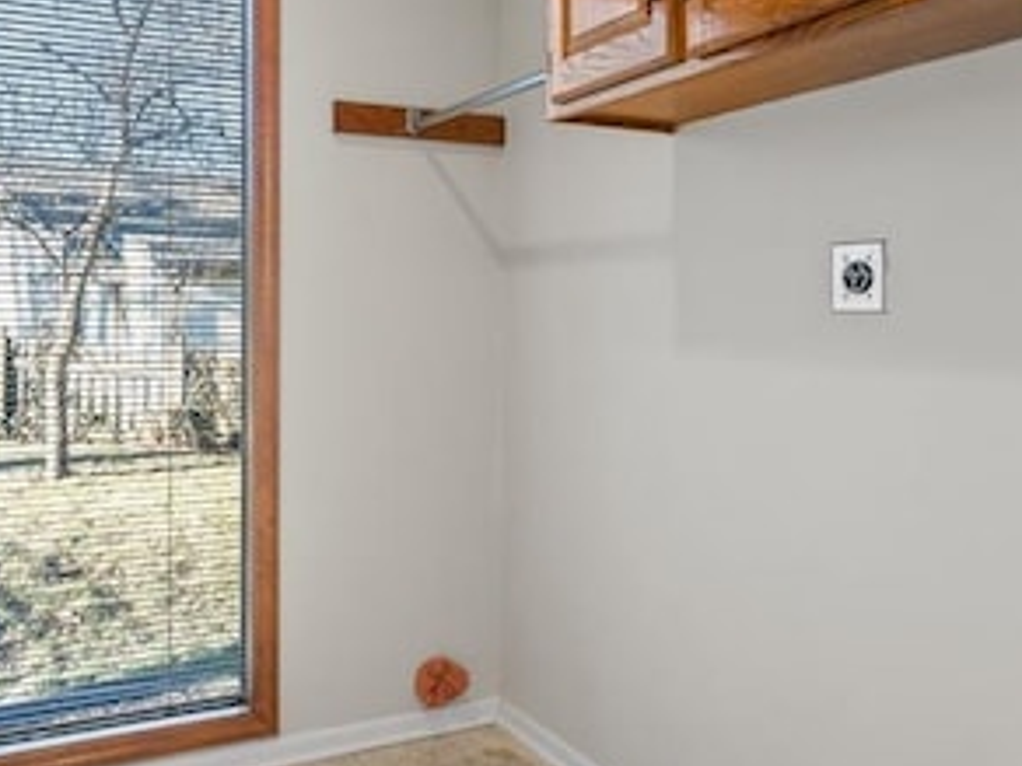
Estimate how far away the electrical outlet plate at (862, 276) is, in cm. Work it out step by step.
Edge pixels: (858, 241), (858, 314)
Real size ≈ 12.6 cm
Size in pixels = 314 - 241 = 73 px
Focal length ≈ 1040 px
Depth = focal length * real size / size in pixels = 1040 * 12.6 / 73 = 179.5 cm
